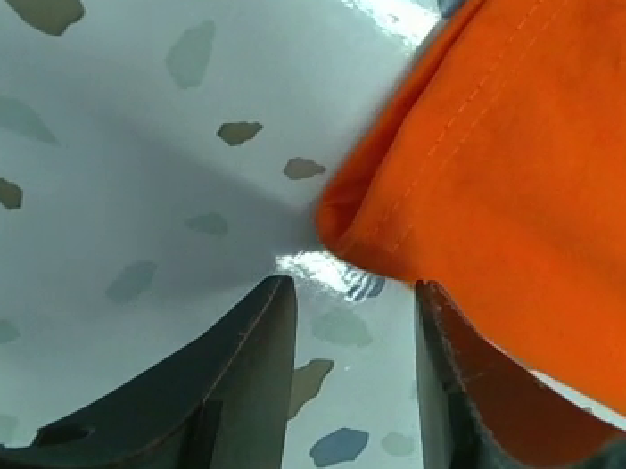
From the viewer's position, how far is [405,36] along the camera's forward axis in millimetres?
145

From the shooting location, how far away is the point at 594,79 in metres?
0.159

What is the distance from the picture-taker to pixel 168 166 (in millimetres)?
143

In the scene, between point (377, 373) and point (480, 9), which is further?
point (377, 373)

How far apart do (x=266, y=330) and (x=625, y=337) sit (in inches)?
5.17

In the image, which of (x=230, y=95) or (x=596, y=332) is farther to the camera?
(x=596, y=332)

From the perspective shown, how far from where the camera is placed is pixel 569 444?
66 millimetres

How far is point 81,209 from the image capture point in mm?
142

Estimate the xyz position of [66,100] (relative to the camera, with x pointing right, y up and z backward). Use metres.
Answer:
(-0.045, 0.025, -0.132)

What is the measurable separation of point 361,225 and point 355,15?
4.6cm

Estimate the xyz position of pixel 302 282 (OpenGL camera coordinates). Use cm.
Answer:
(-0.2, -1.1, -16.3)

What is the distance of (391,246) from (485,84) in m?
0.043

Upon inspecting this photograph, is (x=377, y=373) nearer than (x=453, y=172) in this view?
No

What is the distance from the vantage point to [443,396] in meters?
0.089

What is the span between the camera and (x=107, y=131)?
13.7 centimetres

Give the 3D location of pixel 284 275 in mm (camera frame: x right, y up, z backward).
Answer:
(-6, -9, -161)

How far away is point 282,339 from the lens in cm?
13.3

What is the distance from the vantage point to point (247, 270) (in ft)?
0.516

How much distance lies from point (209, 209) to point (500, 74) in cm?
7.1

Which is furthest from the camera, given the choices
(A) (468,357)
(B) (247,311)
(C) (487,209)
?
(C) (487,209)

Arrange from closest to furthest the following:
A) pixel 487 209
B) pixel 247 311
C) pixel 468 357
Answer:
pixel 468 357 → pixel 247 311 → pixel 487 209

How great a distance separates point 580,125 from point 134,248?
0.107 m

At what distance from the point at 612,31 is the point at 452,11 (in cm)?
4.2
